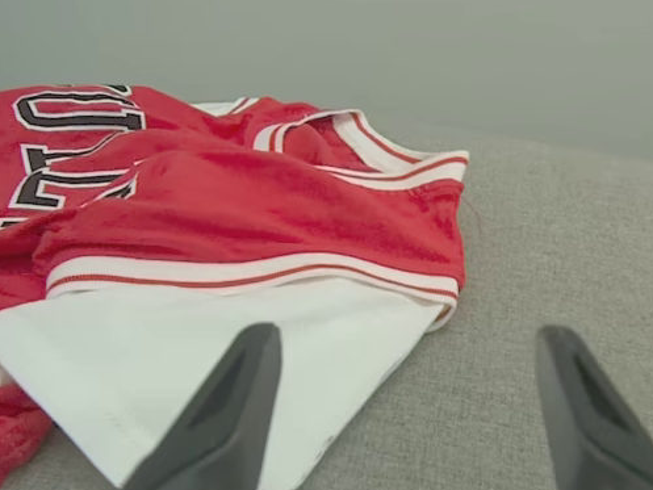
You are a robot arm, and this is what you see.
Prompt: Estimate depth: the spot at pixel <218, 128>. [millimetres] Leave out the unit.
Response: 377

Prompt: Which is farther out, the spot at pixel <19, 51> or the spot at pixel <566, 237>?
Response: spot at pixel <19, 51>

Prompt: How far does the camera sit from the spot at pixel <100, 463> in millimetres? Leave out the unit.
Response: 180

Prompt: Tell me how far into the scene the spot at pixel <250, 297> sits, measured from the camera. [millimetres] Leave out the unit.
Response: 236

